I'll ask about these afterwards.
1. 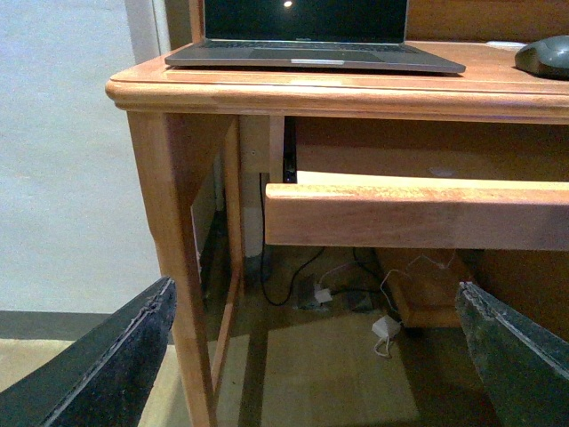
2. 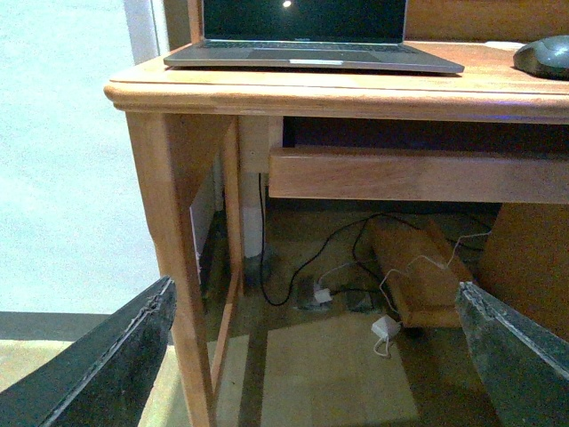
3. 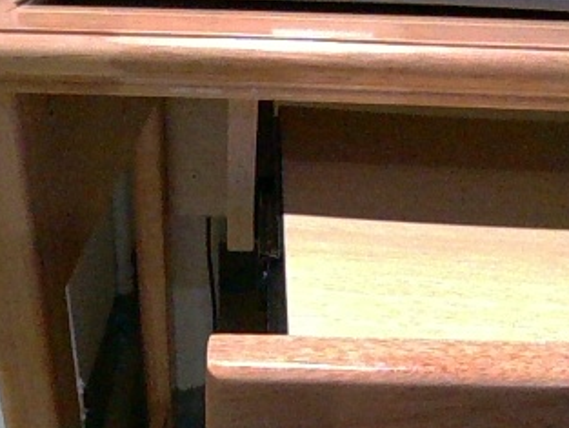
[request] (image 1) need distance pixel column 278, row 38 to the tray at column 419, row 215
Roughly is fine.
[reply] Approx. 0.40 m.
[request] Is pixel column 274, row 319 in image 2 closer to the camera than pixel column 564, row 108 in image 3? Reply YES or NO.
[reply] NO.
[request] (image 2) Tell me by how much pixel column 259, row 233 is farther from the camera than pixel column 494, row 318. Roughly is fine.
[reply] Approx. 0.99 m.
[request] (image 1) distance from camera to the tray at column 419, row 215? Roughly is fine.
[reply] Approx. 0.25 m.
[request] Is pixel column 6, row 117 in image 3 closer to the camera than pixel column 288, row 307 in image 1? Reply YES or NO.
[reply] YES.
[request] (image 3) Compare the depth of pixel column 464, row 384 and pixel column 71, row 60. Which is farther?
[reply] Pixel column 71, row 60.
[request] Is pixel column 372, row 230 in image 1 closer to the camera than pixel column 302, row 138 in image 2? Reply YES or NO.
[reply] YES.
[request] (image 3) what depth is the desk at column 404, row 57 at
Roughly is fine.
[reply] Approx. 0.31 m.
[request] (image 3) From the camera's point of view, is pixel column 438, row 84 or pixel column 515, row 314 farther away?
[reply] Pixel column 438, row 84.
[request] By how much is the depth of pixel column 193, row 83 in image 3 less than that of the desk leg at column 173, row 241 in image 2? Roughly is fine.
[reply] 0.09 m.
